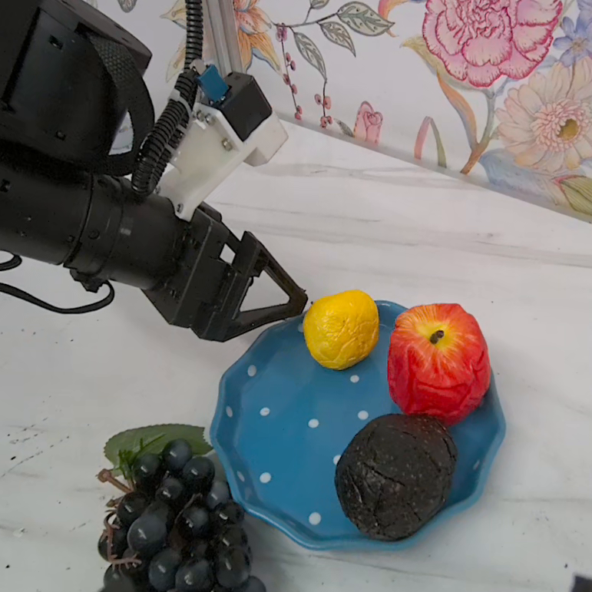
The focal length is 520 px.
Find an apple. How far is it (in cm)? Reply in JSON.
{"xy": [437, 345], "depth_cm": 31.7}
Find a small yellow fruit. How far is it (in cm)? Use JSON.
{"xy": [339, 326], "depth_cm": 36.6}
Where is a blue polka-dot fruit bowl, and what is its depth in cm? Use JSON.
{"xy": [293, 409], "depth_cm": 37.2}
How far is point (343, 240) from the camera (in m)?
0.541
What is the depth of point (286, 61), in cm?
76.6
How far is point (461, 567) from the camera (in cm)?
29.6
